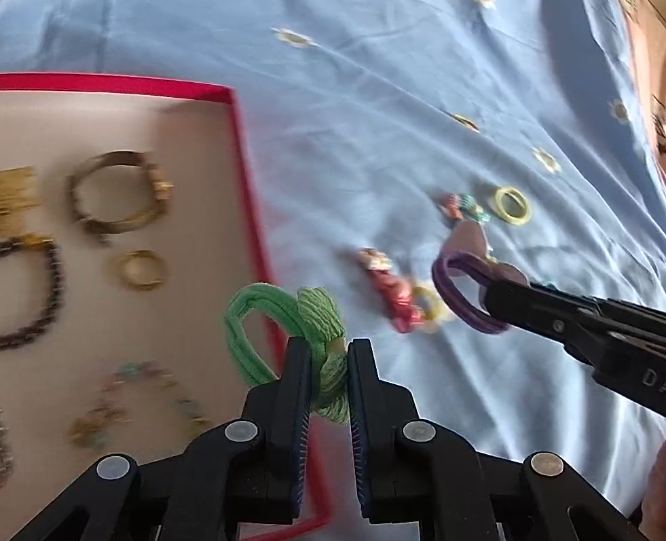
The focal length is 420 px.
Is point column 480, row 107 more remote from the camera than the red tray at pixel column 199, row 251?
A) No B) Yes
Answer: B) Yes
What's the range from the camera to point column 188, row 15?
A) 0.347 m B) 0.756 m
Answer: A) 0.347 m
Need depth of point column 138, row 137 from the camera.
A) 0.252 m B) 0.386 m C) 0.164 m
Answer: A) 0.252 m
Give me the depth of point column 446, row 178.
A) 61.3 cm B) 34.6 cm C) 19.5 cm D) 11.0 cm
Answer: B) 34.6 cm
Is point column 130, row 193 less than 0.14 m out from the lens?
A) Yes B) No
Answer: B) No
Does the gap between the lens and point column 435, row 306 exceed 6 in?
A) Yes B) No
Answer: A) Yes
